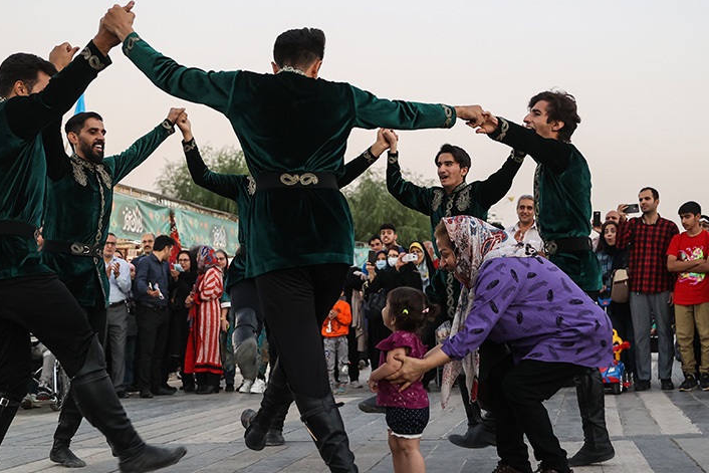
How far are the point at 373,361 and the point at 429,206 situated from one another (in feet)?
27.7

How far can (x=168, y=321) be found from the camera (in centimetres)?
1508

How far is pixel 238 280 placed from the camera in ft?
27.4

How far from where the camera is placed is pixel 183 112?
21.1ft

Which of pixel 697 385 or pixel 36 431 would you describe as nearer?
pixel 36 431

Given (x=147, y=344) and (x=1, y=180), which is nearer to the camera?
(x=1, y=180)

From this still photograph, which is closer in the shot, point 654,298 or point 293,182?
point 293,182

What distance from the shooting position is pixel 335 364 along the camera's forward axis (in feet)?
47.7

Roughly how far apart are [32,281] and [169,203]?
16493 millimetres

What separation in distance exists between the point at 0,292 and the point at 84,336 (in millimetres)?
449

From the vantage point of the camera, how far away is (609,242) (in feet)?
42.5

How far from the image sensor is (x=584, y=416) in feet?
19.0

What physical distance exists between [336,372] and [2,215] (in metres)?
9.81

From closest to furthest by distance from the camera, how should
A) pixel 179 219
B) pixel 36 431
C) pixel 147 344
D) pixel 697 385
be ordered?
pixel 36 431 < pixel 697 385 < pixel 147 344 < pixel 179 219

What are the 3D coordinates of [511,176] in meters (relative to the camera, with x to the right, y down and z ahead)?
(1.04, -0.40, 6.74)

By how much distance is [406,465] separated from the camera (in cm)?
478

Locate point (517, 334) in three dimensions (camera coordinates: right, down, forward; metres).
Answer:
(0.80, 0.48, 4.96)

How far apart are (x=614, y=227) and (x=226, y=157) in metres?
50.5

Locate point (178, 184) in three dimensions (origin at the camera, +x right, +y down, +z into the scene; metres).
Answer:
(-10.68, -3.15, 62.93)

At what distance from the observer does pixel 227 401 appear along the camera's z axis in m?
13.0

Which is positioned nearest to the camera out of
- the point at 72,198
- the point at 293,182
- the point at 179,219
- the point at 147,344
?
the point at 293,182

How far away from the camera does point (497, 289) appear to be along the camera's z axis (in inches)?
191

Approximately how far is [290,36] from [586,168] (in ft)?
7.63
